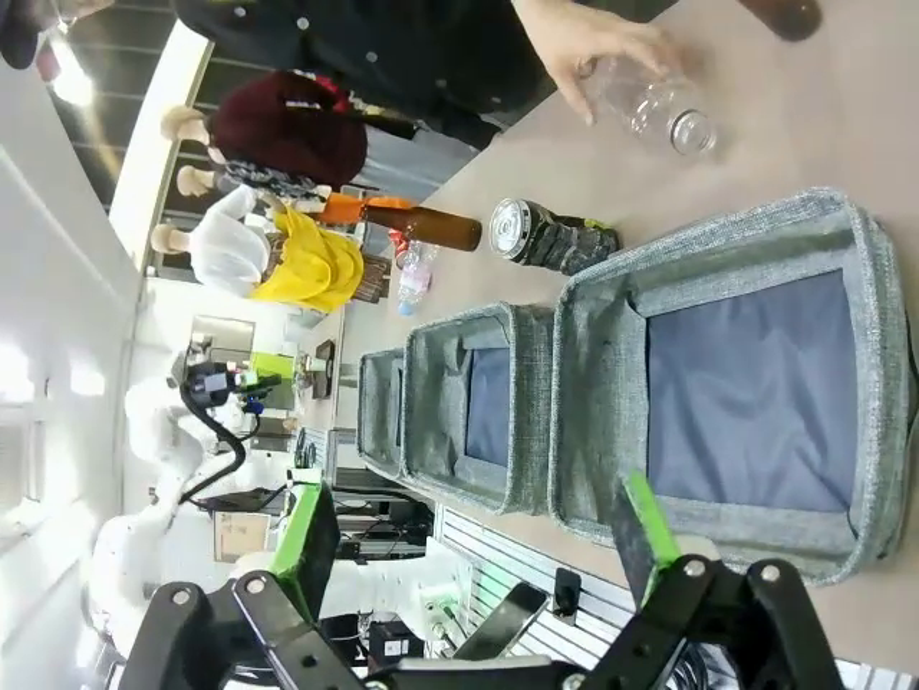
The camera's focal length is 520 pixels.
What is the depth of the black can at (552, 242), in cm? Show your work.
Physical span ≈ 5.2 cm
Opposite edges: (545, 268), (561, 216)
Span in pixels = √((561 − 545)² + (268 − 216)²) = 54 px
Depth = focal length × physical span / span in pixels = 520 × 5.2 / 54 = 50.1 cm
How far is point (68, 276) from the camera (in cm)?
292.0
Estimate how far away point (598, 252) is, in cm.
49.7
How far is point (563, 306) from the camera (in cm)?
45.4
